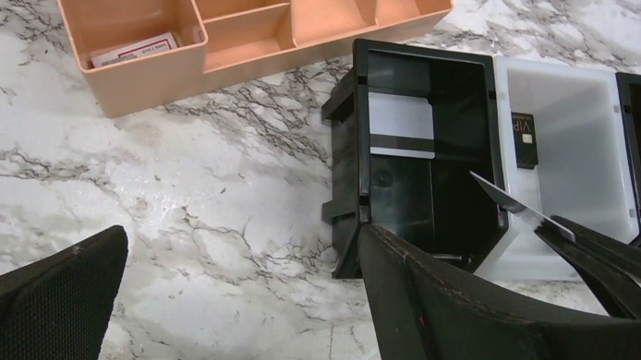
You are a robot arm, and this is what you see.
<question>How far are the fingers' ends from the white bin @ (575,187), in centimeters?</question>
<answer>About 37.0 centimeters.</answer>
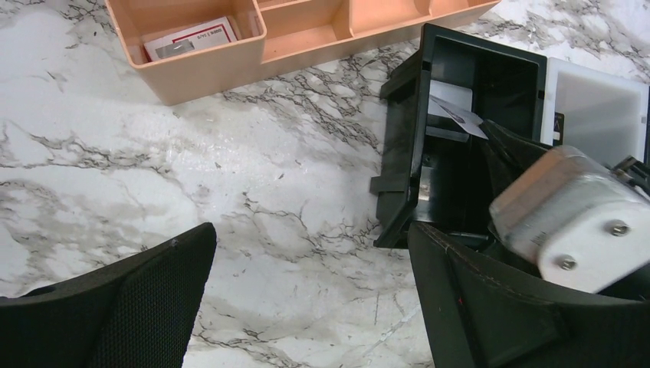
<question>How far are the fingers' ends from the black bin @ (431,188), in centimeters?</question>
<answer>About 22.1 centimeters.</answer>
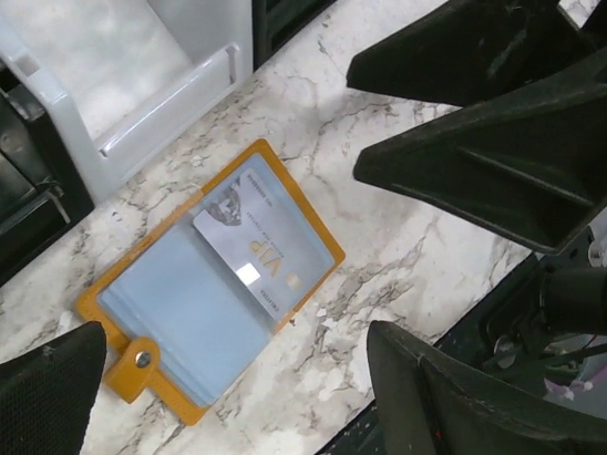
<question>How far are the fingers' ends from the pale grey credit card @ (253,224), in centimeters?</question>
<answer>About 16.6 centimeters.</answer>
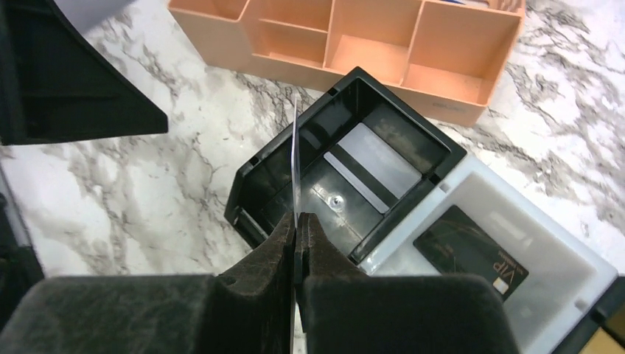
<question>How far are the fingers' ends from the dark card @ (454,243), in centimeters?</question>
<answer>About 20.1 centimeters.</answer>
